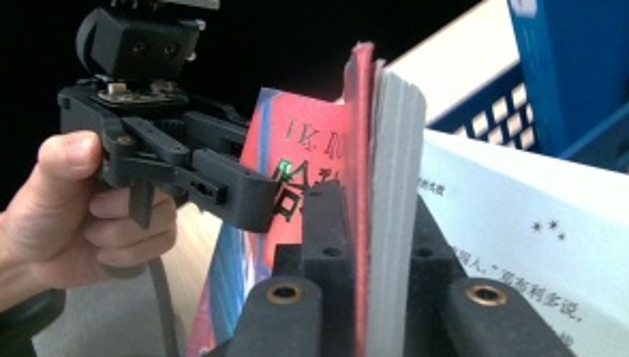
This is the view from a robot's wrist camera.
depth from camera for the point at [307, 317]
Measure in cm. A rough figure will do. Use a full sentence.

The depth of the point at [307, 317] is 6 cm.

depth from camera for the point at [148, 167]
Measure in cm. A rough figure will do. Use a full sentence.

The depth of the point at [148, 167] is 19 cm.

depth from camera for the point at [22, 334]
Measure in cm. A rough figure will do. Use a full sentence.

The depth of the point at [22, 334] is 36 cm.

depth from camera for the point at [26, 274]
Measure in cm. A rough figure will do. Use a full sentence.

The depth of the point at [26, 274] is 27 cm.

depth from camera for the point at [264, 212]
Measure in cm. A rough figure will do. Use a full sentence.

The depth of the point at [264, 212] is 18 cm.

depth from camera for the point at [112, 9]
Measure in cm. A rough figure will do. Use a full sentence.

The depth of the point at [112, 9] is 22 cm.

